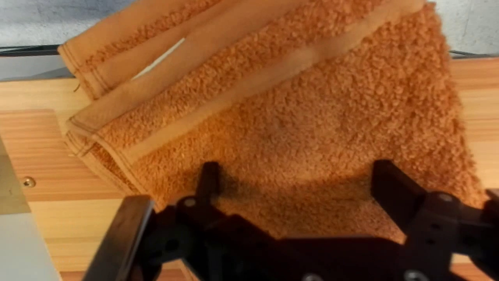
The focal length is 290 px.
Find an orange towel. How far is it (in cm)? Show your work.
Position in the image: (296, 129)
Endpoints: (68, 120), (462, 120)
Size in the image = 462 - 68 = 394 px
Physical size ≈ 20.5 cm
Distance = focal length × physical size / size in the image = 290 × 20.5 / 394 = 15.1 cm
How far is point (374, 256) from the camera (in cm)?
8.6
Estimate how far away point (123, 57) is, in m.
0.150
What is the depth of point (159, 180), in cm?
16.0
